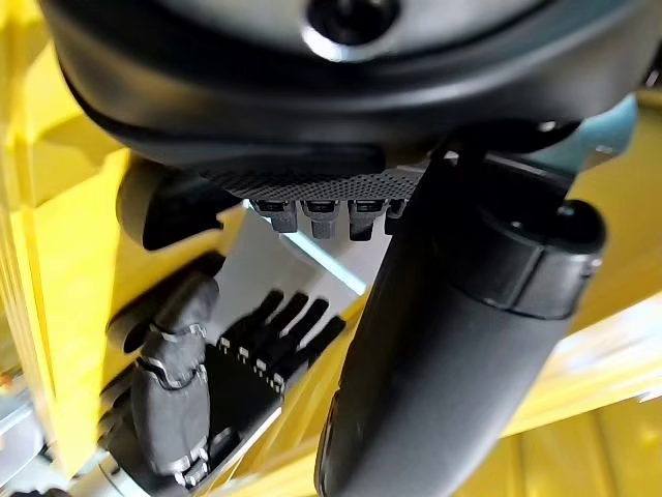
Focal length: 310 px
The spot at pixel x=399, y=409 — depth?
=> The spot at pixel x=399, y=409 sits about 6.5cm away.
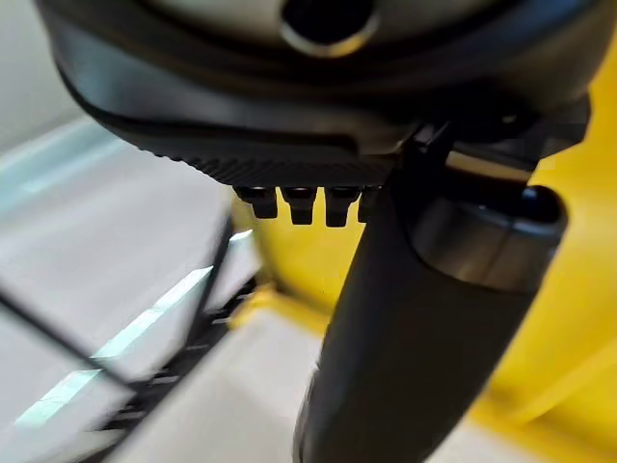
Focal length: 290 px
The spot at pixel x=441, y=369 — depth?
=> The spot at pixel x=441, y=369 sits about 6.6cm away.
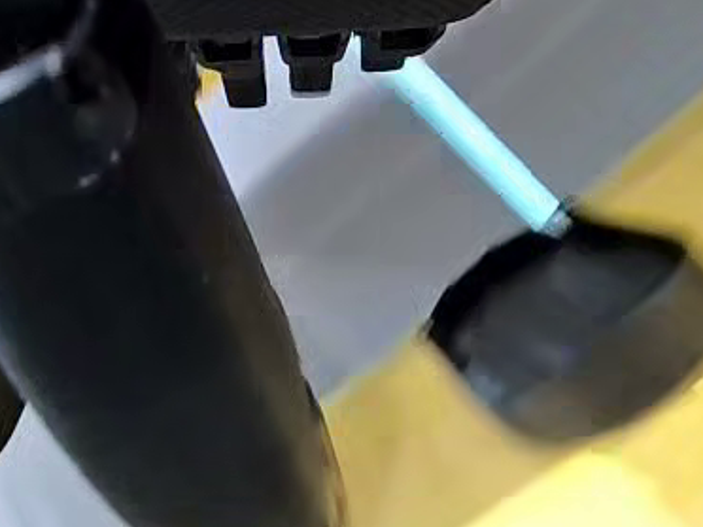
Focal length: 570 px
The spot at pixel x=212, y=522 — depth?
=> The spot at pixel x=212, y=522 sits about 7.6cm away.
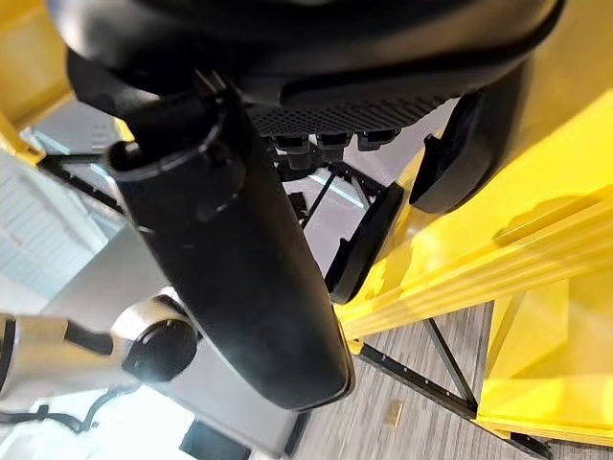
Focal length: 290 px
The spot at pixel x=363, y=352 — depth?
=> The spot at pixel x=363, y=352 sits about 60.2cm away.
